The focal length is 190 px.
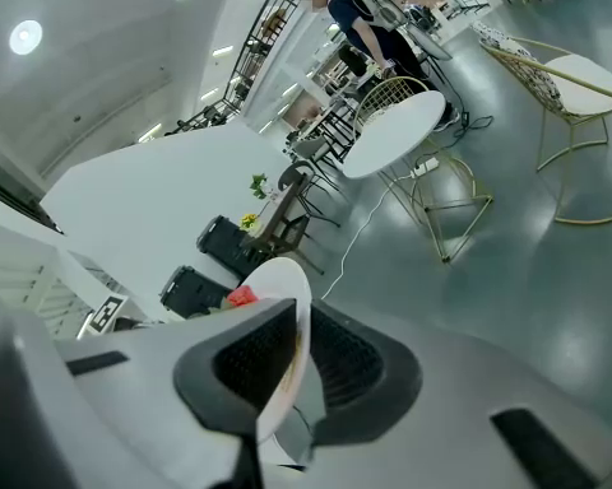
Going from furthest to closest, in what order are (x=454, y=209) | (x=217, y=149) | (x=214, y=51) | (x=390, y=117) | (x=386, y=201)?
(x=214, y=51) → (x=217, y=149) → (x=386, y=201) → (x=454, y=209) → (x=390, y=117)

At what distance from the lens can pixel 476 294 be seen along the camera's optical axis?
68.1 cm

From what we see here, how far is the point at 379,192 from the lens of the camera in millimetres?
1671

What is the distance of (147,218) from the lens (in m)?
2.36

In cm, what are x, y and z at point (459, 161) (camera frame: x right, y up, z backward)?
(105.1, 52.3, -102.0)

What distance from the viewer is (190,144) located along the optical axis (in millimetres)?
2909

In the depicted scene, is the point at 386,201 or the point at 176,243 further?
the point at 176,243

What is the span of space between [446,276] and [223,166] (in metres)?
3.61

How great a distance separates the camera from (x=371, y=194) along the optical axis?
5.811ft

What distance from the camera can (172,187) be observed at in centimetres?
261.6

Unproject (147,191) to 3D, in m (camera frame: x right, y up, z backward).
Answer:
(-2.458, 0.723, -2.391)

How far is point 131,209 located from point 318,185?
9.463ft

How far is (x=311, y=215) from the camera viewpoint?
6.099 feet

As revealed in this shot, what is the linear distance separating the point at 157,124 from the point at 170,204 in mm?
6658

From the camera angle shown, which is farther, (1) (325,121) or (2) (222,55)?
(2) (222,55)

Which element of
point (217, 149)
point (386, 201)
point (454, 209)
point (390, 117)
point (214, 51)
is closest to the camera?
point (390, 117)

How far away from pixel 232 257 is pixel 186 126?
511.3 centimetres

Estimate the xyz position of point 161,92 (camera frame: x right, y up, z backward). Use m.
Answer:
(-5.197, 5.129, -4.468)

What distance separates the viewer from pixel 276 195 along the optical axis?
1.68m

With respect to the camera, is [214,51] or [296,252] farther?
[214,51]

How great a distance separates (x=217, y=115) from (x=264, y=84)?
2.08 meters

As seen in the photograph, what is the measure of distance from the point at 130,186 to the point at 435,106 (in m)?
3.64

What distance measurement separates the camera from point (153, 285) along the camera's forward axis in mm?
2311
